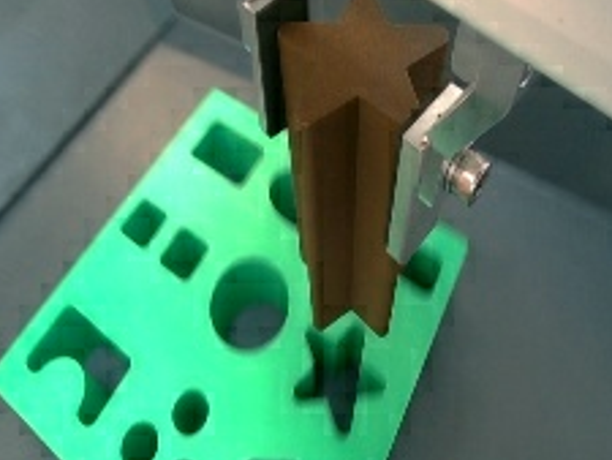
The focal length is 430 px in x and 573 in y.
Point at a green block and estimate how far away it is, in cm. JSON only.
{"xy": [140, 374], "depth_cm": 26.4}
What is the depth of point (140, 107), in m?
0.428
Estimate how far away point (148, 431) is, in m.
0.258
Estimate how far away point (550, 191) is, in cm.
37.9
